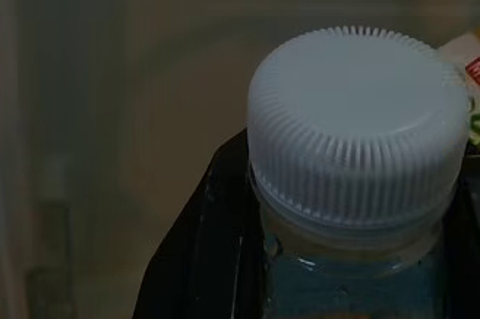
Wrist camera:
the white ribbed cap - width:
0.026 metres
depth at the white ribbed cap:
0.071 metres
